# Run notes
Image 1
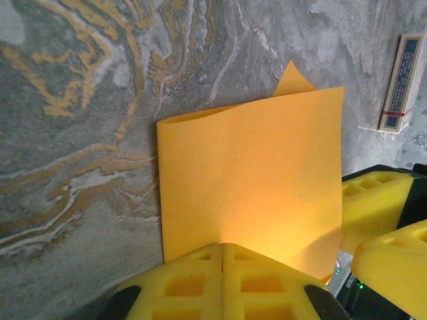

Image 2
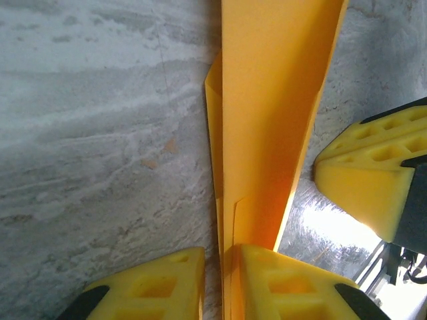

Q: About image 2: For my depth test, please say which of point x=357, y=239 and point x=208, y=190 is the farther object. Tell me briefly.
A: Point x=357, y=239.
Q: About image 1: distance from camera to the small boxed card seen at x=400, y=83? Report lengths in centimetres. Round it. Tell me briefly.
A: About 24 centimetres.
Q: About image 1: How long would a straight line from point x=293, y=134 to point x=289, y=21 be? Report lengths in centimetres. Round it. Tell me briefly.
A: About 4 centimetres apart.
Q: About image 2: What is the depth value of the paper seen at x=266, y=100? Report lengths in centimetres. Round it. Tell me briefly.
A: 9 centimetres.
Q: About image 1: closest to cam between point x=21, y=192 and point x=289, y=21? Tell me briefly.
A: point x=21, y=192
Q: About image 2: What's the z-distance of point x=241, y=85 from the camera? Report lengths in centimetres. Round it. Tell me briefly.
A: 8 centimetres, roughly.
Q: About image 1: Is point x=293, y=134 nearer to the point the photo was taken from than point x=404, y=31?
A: Yes
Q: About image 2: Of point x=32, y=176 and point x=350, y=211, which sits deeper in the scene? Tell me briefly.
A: Farther: point x=350, y=211
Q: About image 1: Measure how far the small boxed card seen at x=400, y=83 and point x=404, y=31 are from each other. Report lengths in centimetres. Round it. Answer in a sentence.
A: I'd say 5 centimetres.
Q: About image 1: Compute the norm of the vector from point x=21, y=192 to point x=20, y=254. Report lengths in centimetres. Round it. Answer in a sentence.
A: My estimate is 1 centimetre.
